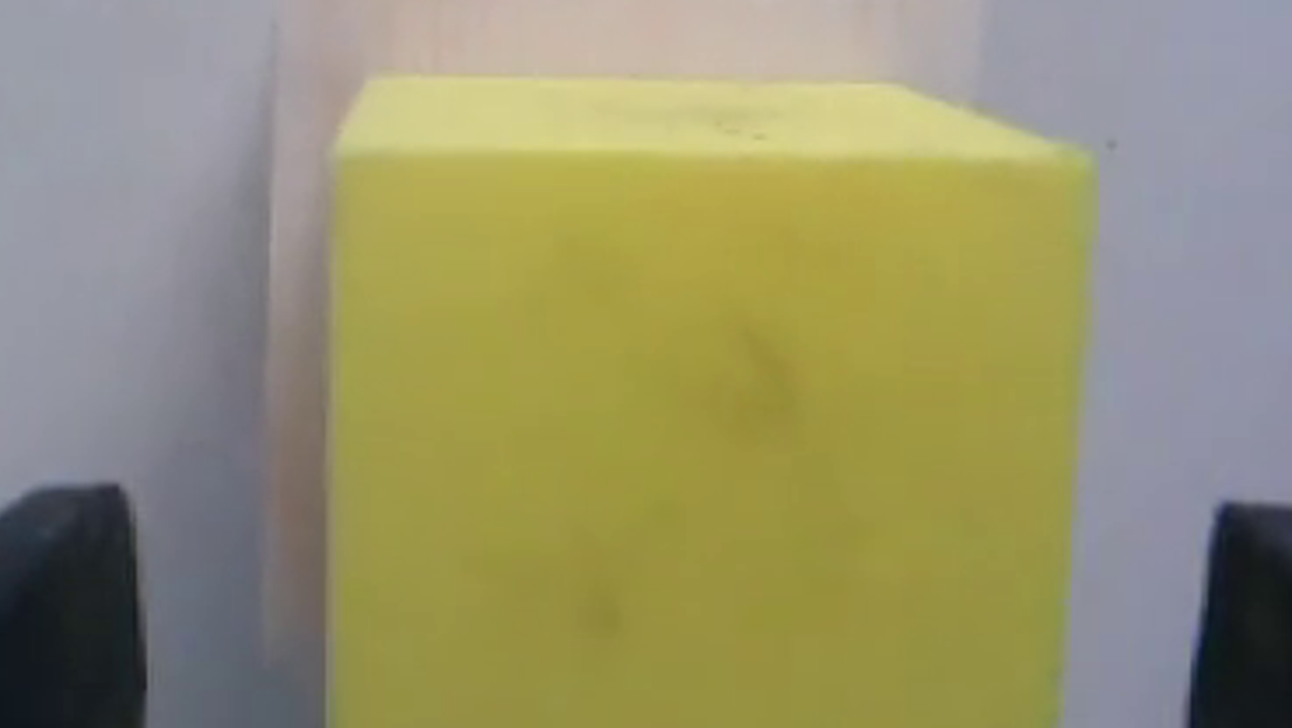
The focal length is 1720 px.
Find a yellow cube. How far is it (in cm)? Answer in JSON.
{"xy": [705, 365], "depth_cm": 13.4}
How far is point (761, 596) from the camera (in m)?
0.137
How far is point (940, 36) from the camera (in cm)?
19.5
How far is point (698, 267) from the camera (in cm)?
13.3
